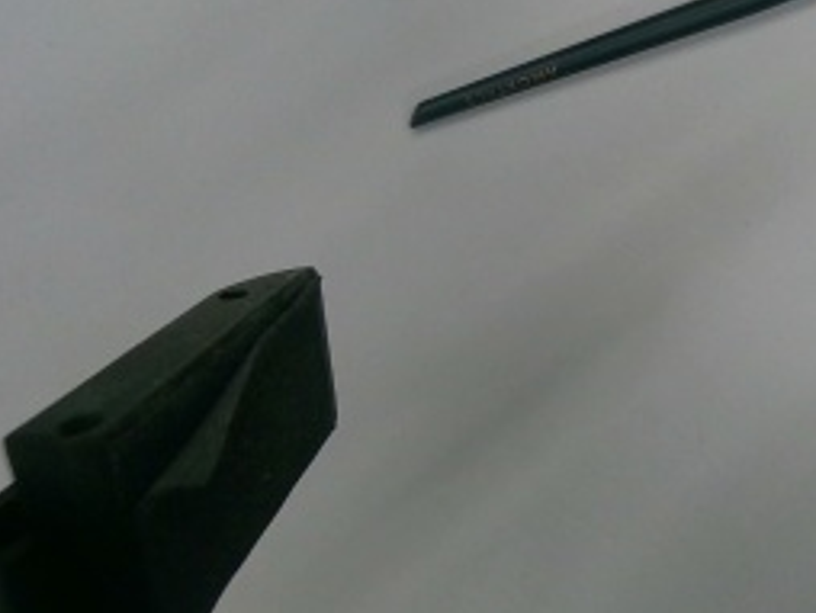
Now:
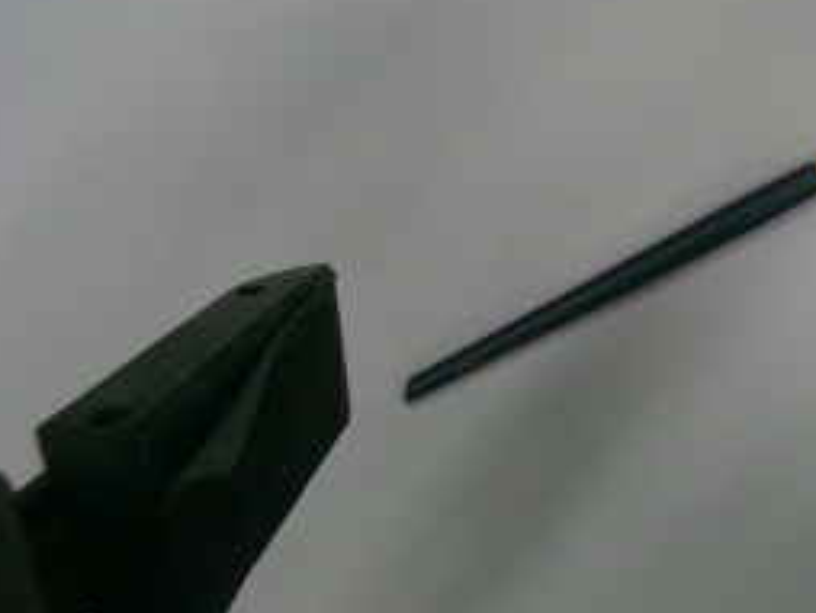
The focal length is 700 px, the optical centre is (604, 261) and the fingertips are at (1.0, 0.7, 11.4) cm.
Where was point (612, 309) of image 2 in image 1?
[618, 68]
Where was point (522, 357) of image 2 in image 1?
[527, 103]
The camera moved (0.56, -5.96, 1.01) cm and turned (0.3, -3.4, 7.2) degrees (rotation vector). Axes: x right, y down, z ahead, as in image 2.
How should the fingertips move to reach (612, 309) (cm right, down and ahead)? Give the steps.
Same point in image 1: (618, 68)
Lens distortion: small
Corrected for the turn = (618, 68) rotated by (-0.3, 3.4, -7.2) degrees = (635, 69)
Parallax in y = 69 − 309 = -240 px
Pixels from centre = 69 − 261 = -192 px
Depth = (focal length × move down − pixels from centre × move ahead) / parallax = (700 × (-5.96) − (-192) × 1.01) / (-240) = (-4172 − (-193.92)) / (-240) = -3978.08 / (-240) = 16.6 cm
Right of the camera = (x − centre x) × depth / focal length = (612 − 604) × 16.6 / 700 = 0.2 cm
Down from the camera = (y − centre y) × depth / focal length = (309 − 261) × 16.6 / 700 = 1.1 cm
Offset = (right, down, depth) − fingertips = (0.2, 1.1, 16.6) − (1.0, 0.7, 11.4) = (-0.8, 0.4, 5.2) cm
Between the fingers? no
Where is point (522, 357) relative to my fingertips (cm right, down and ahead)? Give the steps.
Same point in image 1: (527, 103)
Lens distortion: small
Corrected for the turn = (527, 103) rotated by (-0.3, 3.4, -7.2) degrees = (550, 116)
Parallax in y = 116 − 357 = -241 px
Pixels from centre = 116 − 261 = -145 px
Depth = (focal length × move down − pixels from centre × move ahead) / parallax = (700 × (-5.96) − (-145) × 1.01) / (-241) = (-4172 − (-146.45)) / (-241) = -4025.55 / (-241) = 16.7 cm
Right of the camera = (x − centre x) × depth / focal length = (522 − 604) × 16.7 / 700 = -2.0 cm
Down from the camera = (y − centre y) × depth / focal length = (357 − 261) × 16.7 / 700 = 2.3 cm
Offset = (right, down, depth) − fingertips = (-2.0, 2.3, 16.7) − (1.0, 0.7, 11.4) = (-3.0, 1.6, 5.3) cm
Between the fingers? no
